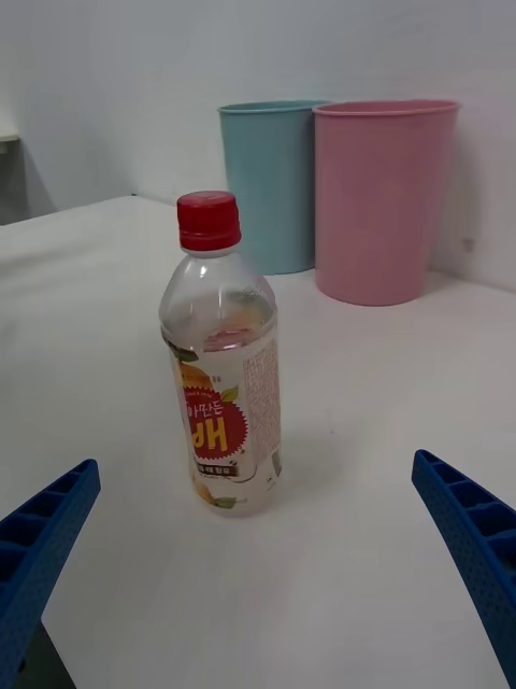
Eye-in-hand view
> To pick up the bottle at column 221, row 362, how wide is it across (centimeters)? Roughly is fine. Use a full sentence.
The width of the bottle at column 221, row 362 is 6 cm.
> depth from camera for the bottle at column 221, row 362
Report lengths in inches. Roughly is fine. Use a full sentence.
Relative to the camera, the bottle at column 221, row 362 sits at a depth of 9 in.
